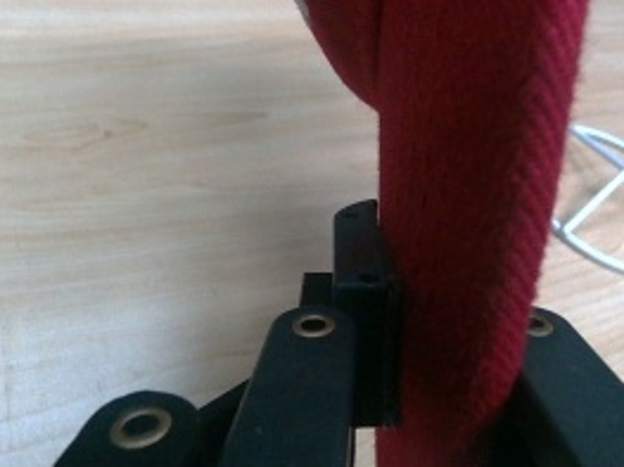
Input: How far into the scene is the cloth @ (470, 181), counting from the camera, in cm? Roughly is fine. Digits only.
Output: 6
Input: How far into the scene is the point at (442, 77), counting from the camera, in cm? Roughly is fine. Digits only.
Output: 6
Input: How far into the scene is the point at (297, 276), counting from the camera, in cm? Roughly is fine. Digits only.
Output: 25
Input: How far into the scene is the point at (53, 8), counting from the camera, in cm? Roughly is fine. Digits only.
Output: 35
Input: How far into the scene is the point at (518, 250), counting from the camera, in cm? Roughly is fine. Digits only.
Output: 6
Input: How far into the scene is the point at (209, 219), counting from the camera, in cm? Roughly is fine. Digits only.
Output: 26
